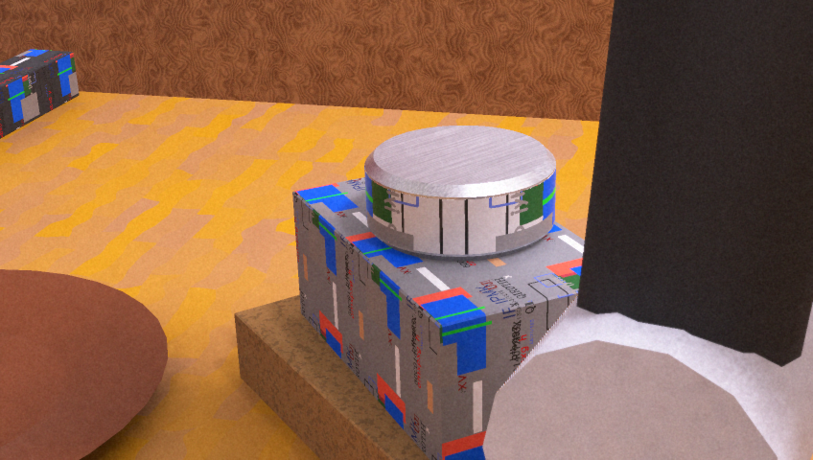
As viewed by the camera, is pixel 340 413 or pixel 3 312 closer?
pixel 340 413

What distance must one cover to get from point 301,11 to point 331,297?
90.5cm

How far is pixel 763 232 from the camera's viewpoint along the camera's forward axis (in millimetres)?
295

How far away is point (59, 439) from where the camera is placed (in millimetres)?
583

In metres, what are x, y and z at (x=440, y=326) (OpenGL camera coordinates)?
(0.013, -0.037, -0.473)

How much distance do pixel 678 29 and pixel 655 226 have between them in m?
0.049

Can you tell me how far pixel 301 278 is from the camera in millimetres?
621

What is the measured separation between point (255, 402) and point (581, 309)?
0.329 meters

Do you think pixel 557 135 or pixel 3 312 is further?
pixel 557 135

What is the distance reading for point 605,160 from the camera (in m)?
0.313

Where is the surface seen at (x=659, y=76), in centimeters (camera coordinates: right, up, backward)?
(5.9, 3.6, -28.8)

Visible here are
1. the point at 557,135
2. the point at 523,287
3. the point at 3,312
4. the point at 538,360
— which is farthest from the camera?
the point at 557,135

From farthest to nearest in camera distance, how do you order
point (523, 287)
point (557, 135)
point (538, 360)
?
point (557, 135), point (523, 287), point (538, 360)

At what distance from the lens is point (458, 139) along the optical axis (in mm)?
563

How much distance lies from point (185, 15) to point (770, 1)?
127.4 centimetres

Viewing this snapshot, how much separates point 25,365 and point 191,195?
25.7 centimetres

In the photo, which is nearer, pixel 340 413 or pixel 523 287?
pixel 523 287

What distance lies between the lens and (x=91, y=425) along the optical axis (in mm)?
590

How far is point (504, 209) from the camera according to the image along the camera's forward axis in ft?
1.690

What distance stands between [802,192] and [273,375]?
362 mm

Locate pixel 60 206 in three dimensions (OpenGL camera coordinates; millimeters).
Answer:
(-248, 17, -886)

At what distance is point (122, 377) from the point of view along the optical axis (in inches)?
24.96

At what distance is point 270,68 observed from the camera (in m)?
1.477
